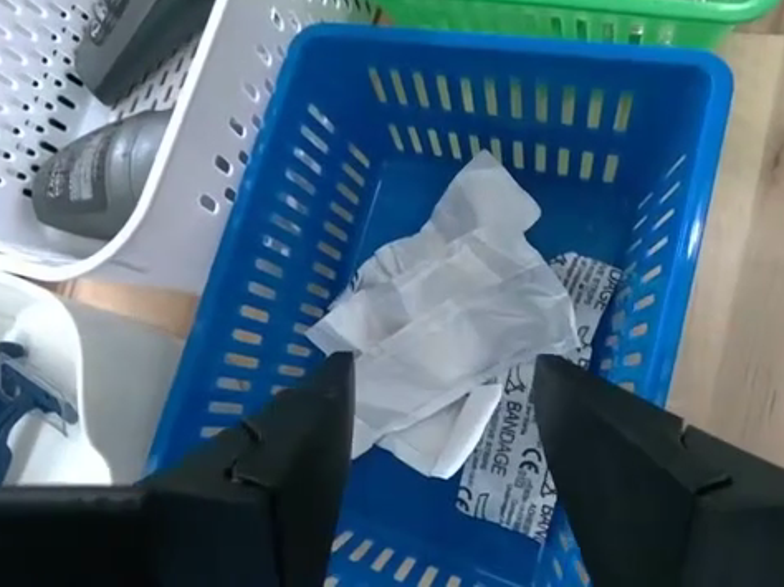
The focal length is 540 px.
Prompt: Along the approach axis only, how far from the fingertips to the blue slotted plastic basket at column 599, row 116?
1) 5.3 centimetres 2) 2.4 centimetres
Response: 1

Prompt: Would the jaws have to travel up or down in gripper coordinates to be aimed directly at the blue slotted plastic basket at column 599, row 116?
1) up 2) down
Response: 1

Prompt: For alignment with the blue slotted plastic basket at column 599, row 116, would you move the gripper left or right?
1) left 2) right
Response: 2

